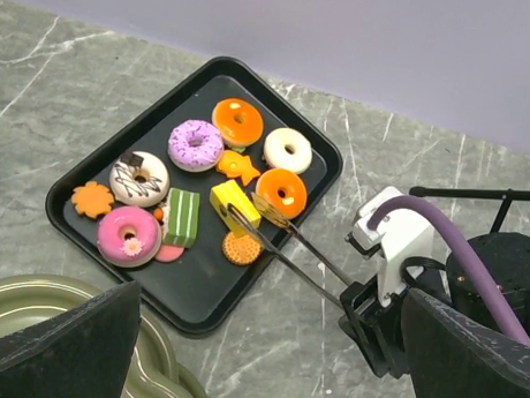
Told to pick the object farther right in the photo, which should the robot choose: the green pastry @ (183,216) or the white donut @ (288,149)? The white donut.
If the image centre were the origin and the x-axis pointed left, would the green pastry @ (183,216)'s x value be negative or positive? Positive.
